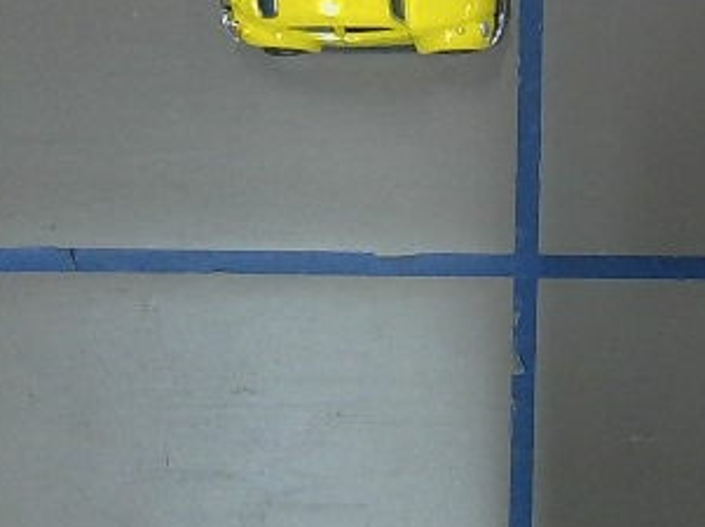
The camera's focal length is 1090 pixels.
How far is the spot at pixel 333,207 to the spot at pixel 453,425 (m)? A rough figure will do. Answer: 0.11 m
Need depth of the spot at pixel 319,453 from the camera. Report lengths in m. A rough figure will do. Answer: 0.47 m
i need the depth for the spot at pixel 448,478
Report lengths in m. A rough figure will do. Answer: 0.47 m
I want to know how far the spot at pixel 333,207 is from the camera. Report lengths in m. A rough figure will do. Answer: 0.46 m
Give me the direct distance from the spot at pixel 319,453 to the spot at pixel 188,209. Report lengths in m. A rough figure will do. Answer: 0.12 m
Checking: how far is the spot at pixel 188,209 from my camera right now (m)? A rough figure will do. Answer: 0.47 m
From where this photo was taken, how far away is the spot at pixel 453,425 (m)? A rough figure will do. Answer: 0.46 m
For this image, determine the depth of the spot at pixel 141,17. Report lengths in m. A rough figure will do. Answer: 0.47 m
